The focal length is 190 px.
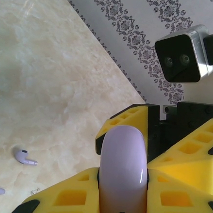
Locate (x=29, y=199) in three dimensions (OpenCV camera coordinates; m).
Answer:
(-0.026, 0.032, 0.066)

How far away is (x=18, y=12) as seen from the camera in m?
0.410

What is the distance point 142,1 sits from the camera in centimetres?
57.7

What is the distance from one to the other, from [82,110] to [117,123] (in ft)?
0.760

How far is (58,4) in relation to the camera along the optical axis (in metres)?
0.539

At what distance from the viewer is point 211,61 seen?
0.145 m

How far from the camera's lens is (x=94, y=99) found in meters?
0.439

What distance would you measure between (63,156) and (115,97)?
0.790ft

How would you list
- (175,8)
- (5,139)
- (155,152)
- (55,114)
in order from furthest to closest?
(175,8), (55,114), (5,139), (155,152)

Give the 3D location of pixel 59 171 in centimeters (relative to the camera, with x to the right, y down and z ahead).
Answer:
(-7.1, 9.8, 29.2)

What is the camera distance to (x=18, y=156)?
0.255m

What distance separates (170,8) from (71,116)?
1.443 ft

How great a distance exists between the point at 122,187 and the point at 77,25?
0.558 m

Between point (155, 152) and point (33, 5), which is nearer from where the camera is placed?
point (155, 152)

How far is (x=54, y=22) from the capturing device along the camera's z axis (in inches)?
18.95

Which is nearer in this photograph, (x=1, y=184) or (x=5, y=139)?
(x=1, y=184)

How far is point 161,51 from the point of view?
16.4 cm
